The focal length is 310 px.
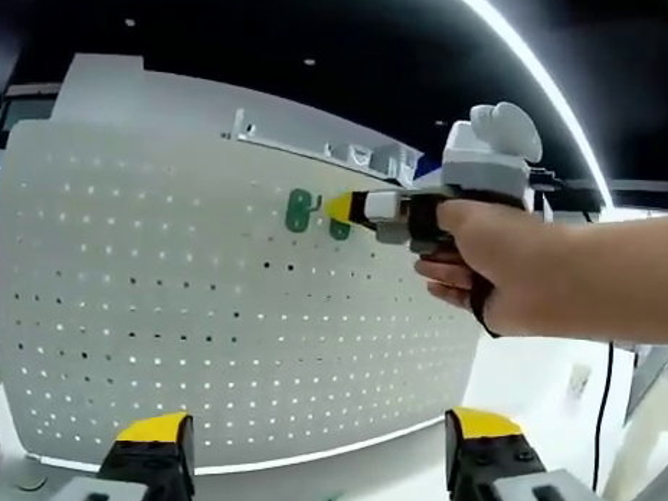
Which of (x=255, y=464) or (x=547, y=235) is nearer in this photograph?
(x=547, y=235)

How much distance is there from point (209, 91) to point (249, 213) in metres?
2.846

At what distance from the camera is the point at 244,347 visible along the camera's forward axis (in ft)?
0.940

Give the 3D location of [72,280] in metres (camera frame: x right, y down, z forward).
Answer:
(-0.232, 0.021, 0.196)

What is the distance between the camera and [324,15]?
1784 mm

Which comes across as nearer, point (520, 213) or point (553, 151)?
point (520, 213)

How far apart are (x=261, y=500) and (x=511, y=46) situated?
246.5 cm

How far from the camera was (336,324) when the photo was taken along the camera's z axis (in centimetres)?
34.2

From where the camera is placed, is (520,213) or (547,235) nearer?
(547,235)

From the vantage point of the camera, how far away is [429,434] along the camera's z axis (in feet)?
1.420

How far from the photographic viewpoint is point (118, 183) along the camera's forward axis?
21.5 cm

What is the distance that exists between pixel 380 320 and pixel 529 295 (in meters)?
0.242

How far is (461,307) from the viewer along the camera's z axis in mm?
237

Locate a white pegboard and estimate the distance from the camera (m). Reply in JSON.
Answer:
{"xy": [183, 297], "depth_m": 0.254}

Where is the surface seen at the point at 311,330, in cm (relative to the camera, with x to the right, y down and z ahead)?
(-2.4, 8.8, 32.6)

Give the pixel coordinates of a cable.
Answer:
(603, 403)

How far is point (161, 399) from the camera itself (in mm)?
243

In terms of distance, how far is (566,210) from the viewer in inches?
176.68

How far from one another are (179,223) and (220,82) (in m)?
2.925
